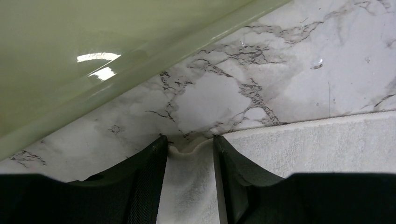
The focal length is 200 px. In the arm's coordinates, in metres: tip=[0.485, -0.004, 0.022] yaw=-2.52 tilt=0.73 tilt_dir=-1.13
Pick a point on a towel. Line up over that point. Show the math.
Towel: at (317, 140)
Where the gripper would land: (189, 137)
Error right in the picture ≈ 0.111 m
Error up in the picture ≈ -0.008 m
Picture right, in the arm's axes = (cos(yaw), sin(yaw)) = (cos(-2.52), sin(-2.52)) = (-0.813, -0.582)
Picture up, in the arm's axes = (-sin(yaw), cos(yaw)) = (0.582, -0.813)
Move = error right * picture right + error up * picture up = 0.111 * (-0.813, -0.582) + (-0.008) * (0.582, -0.813) = (-0.095, -0.058) m
Goal = tip + move = (0.485, -0.004) + (-0.095, -0.058) = (0.390, -0.062) m
Distance to move = sqrt((-0.095)^2 + (-0.058)^2) = 0.111 m
Lined up to begin with (within 0.02 m)? 0.111 >= 0.02, so no
